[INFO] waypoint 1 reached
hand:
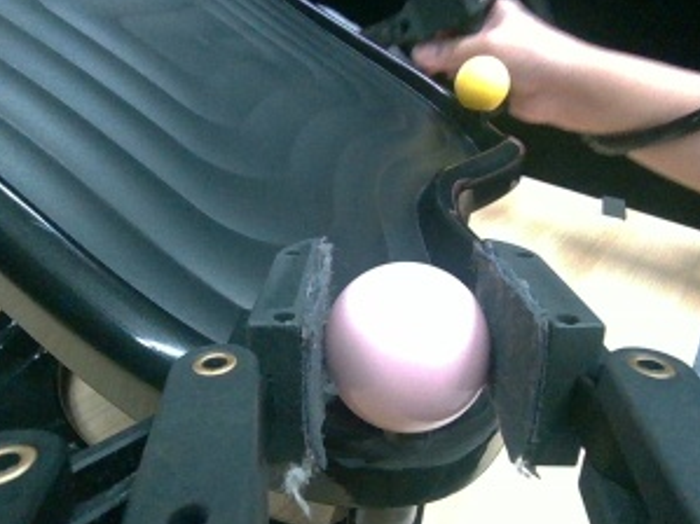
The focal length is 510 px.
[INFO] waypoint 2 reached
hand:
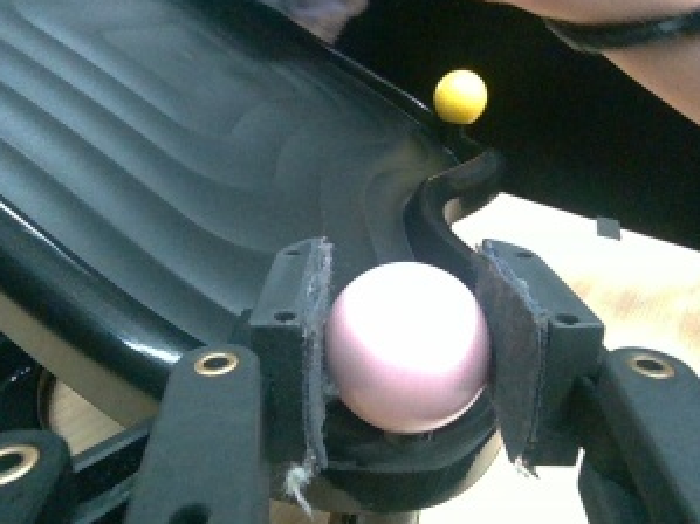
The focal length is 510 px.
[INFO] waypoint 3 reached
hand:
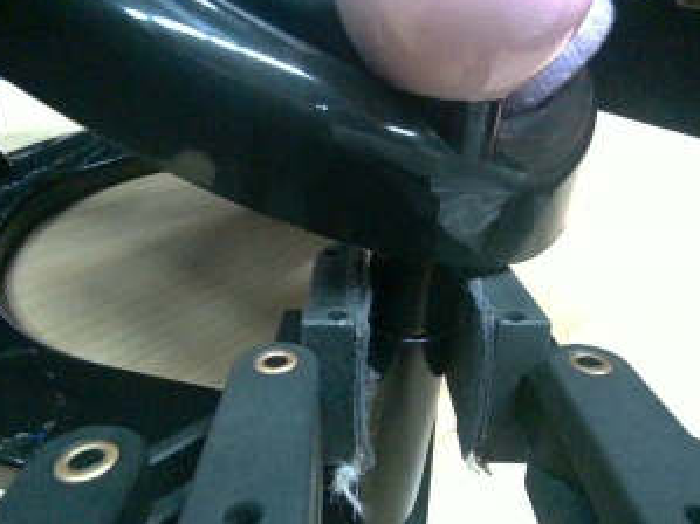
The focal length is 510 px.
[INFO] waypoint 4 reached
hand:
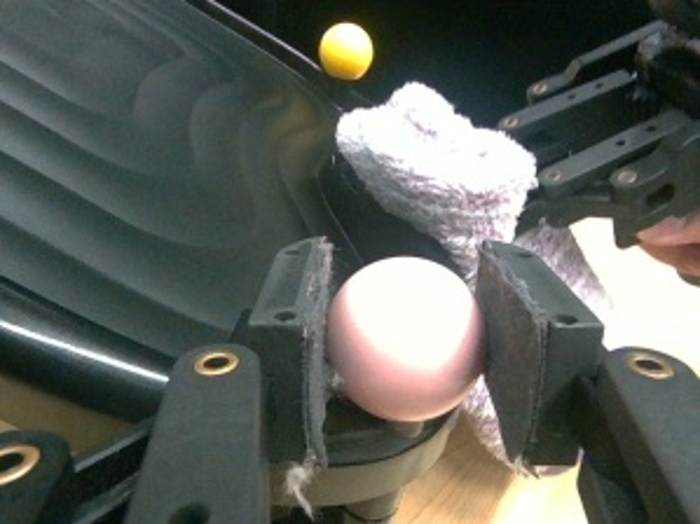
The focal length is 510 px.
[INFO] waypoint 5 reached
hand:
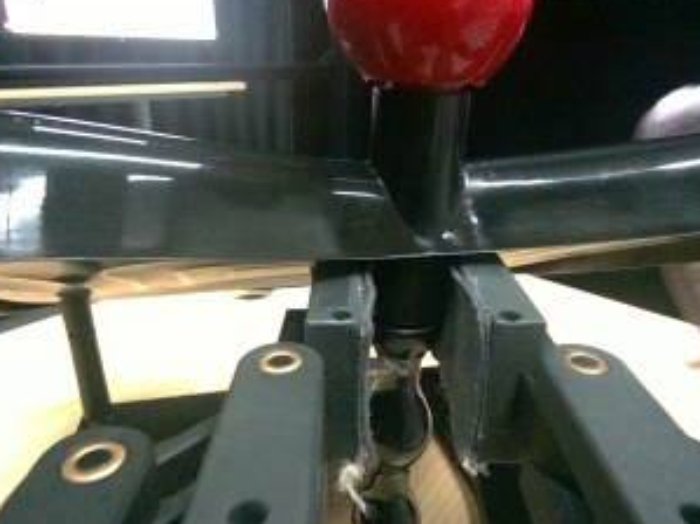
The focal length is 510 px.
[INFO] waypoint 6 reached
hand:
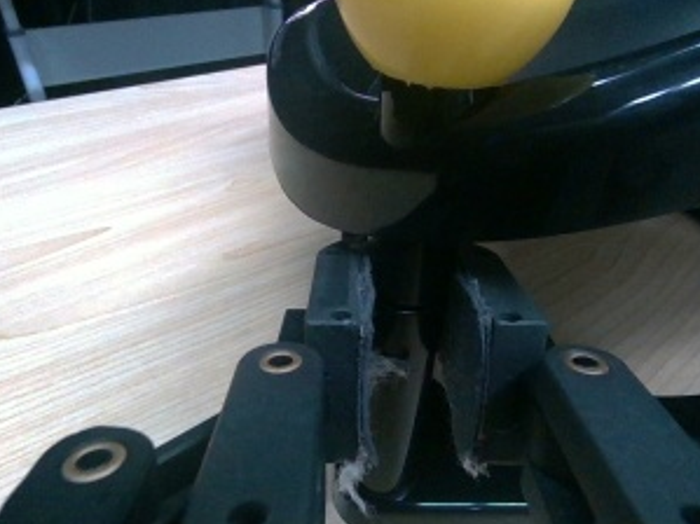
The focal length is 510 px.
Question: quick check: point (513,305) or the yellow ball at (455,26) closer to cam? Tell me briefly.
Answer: Should be the yellow ball at (455,26).

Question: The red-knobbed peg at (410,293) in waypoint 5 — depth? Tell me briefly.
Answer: I'd estimate 9.6 centimeters.

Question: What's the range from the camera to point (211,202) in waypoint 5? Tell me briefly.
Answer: 7.9 centimeters.

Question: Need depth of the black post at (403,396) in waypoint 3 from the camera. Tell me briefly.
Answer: I'd say 9.5 centimeters.

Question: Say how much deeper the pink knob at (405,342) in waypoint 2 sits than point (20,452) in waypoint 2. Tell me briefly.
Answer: The pink knob at (405,342) in waypoint 2 sits 2.8 centimeters further back.

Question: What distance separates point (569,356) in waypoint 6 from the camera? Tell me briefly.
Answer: Roughly 7.3 centimeters.

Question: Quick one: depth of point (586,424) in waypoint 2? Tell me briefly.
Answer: Somewhere near 7.1 centimeters.

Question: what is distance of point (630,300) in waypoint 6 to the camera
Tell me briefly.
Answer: 21.4 centimeters.

